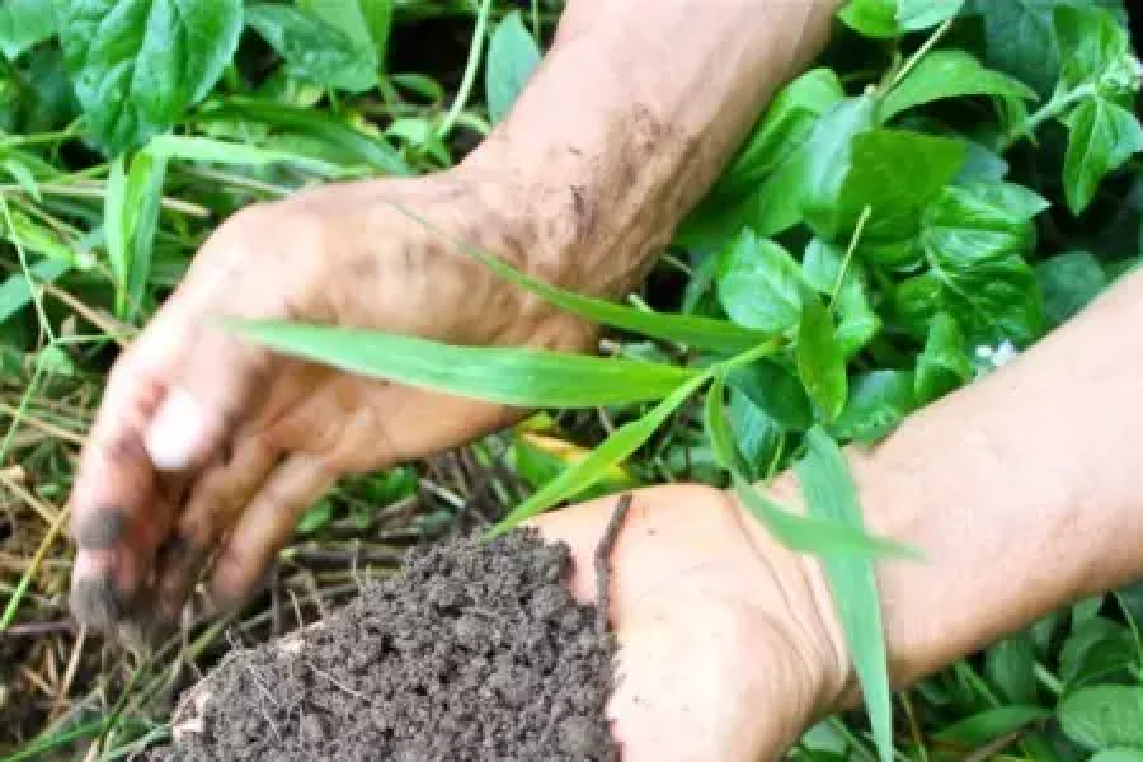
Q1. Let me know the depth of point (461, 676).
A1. 47.0 centimeters

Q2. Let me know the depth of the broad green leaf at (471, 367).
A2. 43.6 centimeters

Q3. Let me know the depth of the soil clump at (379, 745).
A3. 46.4 centimeters

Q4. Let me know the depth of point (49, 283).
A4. 58.2 centimeters

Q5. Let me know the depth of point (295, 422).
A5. 50.5 centimeters

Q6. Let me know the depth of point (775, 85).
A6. 55.2 centimeters

